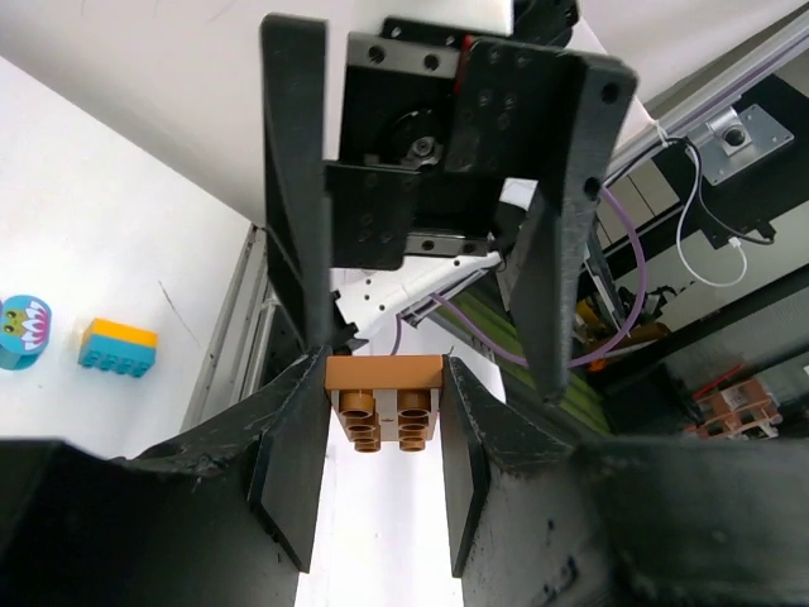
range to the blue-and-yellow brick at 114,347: 49.5 cm
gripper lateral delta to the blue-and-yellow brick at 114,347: left: 28.8 cm
